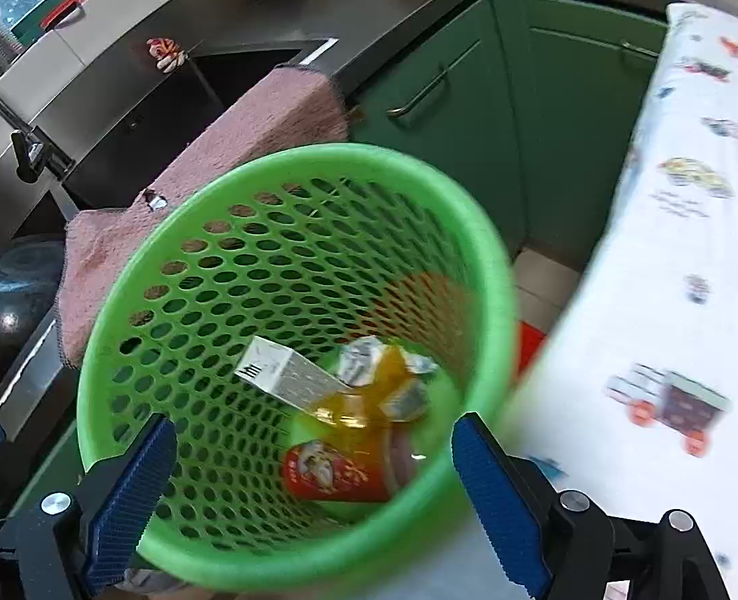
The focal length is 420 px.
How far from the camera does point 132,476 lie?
0.077 meters

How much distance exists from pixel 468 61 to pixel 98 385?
0.616 m

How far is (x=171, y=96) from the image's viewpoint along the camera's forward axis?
0.620m

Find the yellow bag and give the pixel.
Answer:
[360,397]

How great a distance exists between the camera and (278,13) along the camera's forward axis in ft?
1.945

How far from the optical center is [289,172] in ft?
0.919

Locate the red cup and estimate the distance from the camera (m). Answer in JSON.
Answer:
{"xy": [333, 470], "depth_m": 0.327}

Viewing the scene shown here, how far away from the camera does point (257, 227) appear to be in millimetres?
321

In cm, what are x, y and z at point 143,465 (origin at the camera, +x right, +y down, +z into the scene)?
(-5.2, 4.0, 8.3)

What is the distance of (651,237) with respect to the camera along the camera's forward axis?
174 mm

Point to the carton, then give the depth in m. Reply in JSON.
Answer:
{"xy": [285, 373], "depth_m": 0.327}

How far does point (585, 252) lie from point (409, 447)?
0.757m

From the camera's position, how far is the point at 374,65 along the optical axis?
0.415 meters

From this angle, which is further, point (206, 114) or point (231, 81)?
point (206, 114)

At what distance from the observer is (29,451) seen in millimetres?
287

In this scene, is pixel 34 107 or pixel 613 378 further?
pixel 34 107

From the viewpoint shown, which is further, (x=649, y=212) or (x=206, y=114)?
(x=206, y=114)

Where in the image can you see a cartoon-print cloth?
[720, 267]

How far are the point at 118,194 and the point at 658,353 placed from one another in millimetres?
769

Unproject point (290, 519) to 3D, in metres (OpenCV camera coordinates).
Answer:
(-0.057, 0.172, 0.291)

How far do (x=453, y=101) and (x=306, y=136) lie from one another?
283 millimetres
